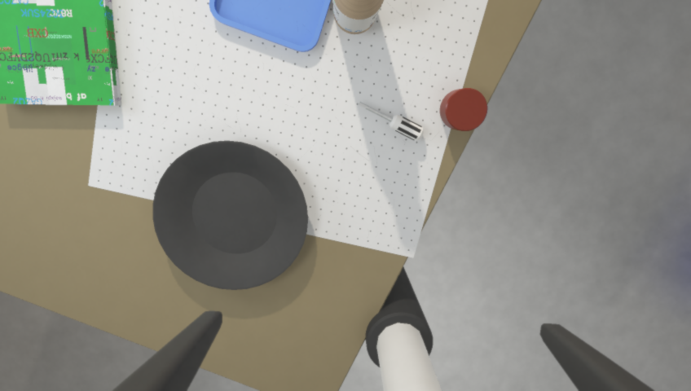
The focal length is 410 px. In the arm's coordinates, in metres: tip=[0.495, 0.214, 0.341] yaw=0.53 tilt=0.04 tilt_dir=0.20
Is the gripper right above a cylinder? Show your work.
Cylinder: pixel (464, 109)
Spot straight below the gripper: (345, 153)
Gap right in the picture ≈ 0.135 m
Gap up in the picture ≈ 0.059 m
Picture right, in the arm's axes = (cos(yaw), sin(yaw)) = (cos(0.53), sin(0.53)) = (0.863, 0.506)
Picture up, in the arm's axes = (-sin(yaw), cos(yaw)) = (-0.506, 0.863)
Move = gap right × picture right + gap up × picture up = 0.135 × (0.863, 0.506) + 0.059 × (-0.506, 0.863) = (0.087, 0.119) m
New position = tip + move = (0.495, 0.214) + (0.087, 0.119) = (0.582, 0.333) m
Distance to move = √(0.087² + 0.119²) = 0.147 m
Lined up (within 0.02 m)? 0.147 ≥ 0.02, so no
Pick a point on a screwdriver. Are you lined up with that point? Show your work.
Screwdriver: pixel (399, 124)
Spot straight below the gripper: (345, 153)
Gap right in the picture ≈ 0.064 m
Gap up in the picture ≈ 0.039 m
Picture right, in the arm's axes = (cos(yaw), sin(yaw)) = (cos(0.53), sin(0.53)) = (0.863, 0.506)
Picture up, in the arm's axes = (-sin(yaw), cos(yaw)) = (-0.506, 0.863)
Move = gap right × picture right + gap up × picture up = 0.064 × (0.863, 0.506) + 0.039 × (-0.506, 0.863) = (0.035, 0.066) m
New position = tip + move = (0.495, 0.214) + (0.035, 0.066) = (0.530, 0.280) m
Distance to move = √(0.035² + 0.066²) = 0.075 m
Lined up (within 0.02 m)? 0.075 ≥ 0.02, so no
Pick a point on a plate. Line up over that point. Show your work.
Plate: pixel (230, 215)
Spot straight below the gripper: (345, 153)
Gap right in the picture ≈ -0.144 m
Gap up in the picture ≈ -0.083 m
Picture right, in the arm's axes = (cos(yaw), sin(yaw)) = (cos(0.53), sin(0.53)) = (0.863, 0.506)
Picture up, in the arm's axes = (-sin(yaw), cos(yaw)) = (-0.506, 0.863)
Move = gap right × picture right + gap up × picture up = -0.144 × (0.863, 0.506) + (-0.083) × (-0.506, 0.863) = (-0.082, -0.144) m
New position = tip + move = (0.495, 0.214) + (-0.082, -0.144) = (0.413, 0.070) m
Distance to move = √((-0.082)² + (-0.144)²) = 0.166 m
Already lined up (within 0.02 m)? 0.166 ≥ 0.02, so no
